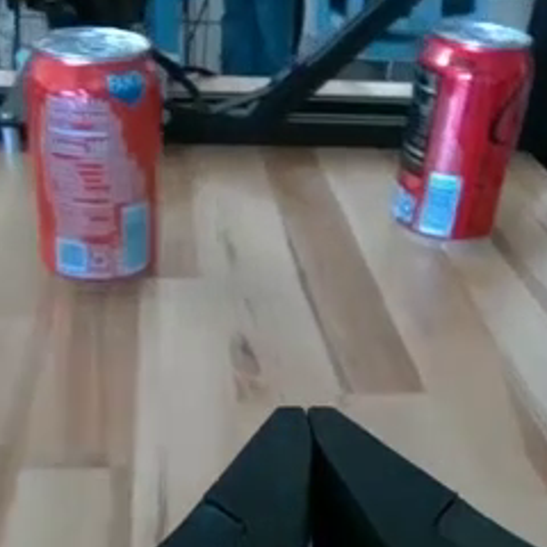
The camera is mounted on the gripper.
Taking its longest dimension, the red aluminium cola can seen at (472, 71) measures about 125 mm.
